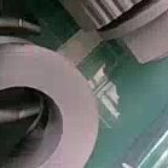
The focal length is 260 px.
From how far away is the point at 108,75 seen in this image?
28.2cm

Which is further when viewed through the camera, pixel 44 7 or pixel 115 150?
pixel 44 7

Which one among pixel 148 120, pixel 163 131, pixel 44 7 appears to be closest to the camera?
pixel 163 131

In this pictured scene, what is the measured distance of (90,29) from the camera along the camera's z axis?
211 mm

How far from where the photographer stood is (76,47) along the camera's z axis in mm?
271

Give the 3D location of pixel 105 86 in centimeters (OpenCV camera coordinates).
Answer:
(2.3, 0.2, 27.5)

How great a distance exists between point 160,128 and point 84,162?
60 mm

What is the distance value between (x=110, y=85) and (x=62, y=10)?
0.290 feet

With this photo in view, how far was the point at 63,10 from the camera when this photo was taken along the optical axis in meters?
0.266

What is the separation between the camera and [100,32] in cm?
21.6

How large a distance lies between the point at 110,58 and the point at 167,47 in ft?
0.272

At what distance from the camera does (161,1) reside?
18.5cm

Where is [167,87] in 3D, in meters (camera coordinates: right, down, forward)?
(0.062, 0.003, 0.188)

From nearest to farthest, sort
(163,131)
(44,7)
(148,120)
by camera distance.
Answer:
1. (163,131)
2. (148,120)
3. (44,7)

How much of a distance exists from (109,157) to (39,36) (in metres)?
0.140

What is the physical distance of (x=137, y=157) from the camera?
15.5cm

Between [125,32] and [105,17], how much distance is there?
0.072 ft

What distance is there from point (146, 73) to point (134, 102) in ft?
0.119

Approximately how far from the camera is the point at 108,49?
283mm

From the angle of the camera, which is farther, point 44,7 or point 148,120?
point 44,7

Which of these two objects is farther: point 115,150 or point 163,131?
point 115,150

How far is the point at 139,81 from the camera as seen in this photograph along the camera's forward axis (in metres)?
0.229

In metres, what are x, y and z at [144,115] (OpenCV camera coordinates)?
(0.043, 0.023, 0.184)
